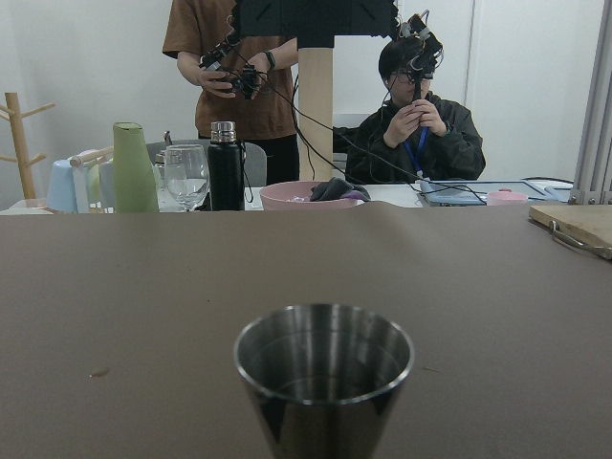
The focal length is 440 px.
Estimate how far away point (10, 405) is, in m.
0.270
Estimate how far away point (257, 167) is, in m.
1.429
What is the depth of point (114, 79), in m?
2.389
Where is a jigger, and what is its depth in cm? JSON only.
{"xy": [323, 368], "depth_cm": 21.1}
